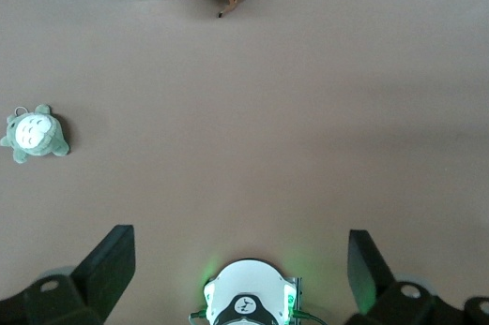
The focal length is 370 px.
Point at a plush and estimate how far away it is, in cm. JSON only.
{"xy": [33, 134], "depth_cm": 61.4}
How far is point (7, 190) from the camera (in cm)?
71.0
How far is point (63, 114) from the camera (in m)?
0.669
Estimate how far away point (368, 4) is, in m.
0.607
